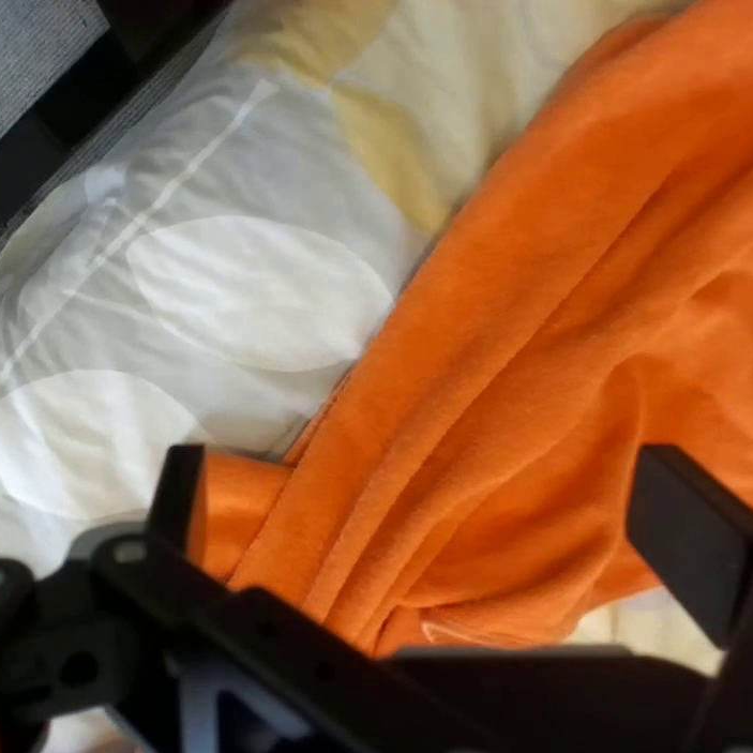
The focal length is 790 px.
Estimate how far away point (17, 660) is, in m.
0.104
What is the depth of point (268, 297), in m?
0.462
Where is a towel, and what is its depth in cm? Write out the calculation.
Location: (675, 290)
Edge pixels: (573, 70), (573, 626)
Size in pixels = 626 − 70 = 556 px
Real size ≈ 30.6 cm
Distance from the camera = focal length × real size ÷ size in pixels = 790 × 30.6 ÷ 556 = 43.5 cm
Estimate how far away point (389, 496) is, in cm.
44.4
